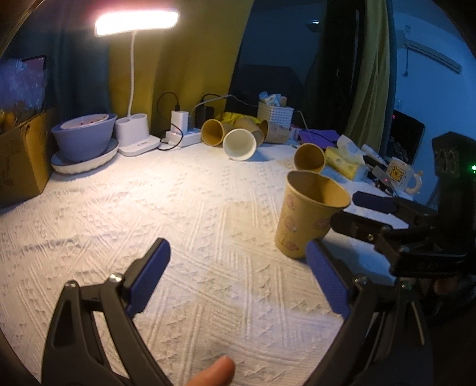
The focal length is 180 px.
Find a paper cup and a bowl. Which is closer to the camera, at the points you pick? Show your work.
Paper cup: pixel (238, 142), depth ~ 39.2 cm
Bowl: pixel (98, 134), depth ~ 26.4 cm
Comparison: 26.4 < 39.2
Closer: bowl
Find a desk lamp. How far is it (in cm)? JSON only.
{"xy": [131, 129], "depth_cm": 36.0}
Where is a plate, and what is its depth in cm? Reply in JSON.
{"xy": [88, 165], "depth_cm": 25.6}
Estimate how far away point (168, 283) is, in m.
0.14
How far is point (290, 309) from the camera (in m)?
0.14
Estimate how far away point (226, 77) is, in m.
0.46
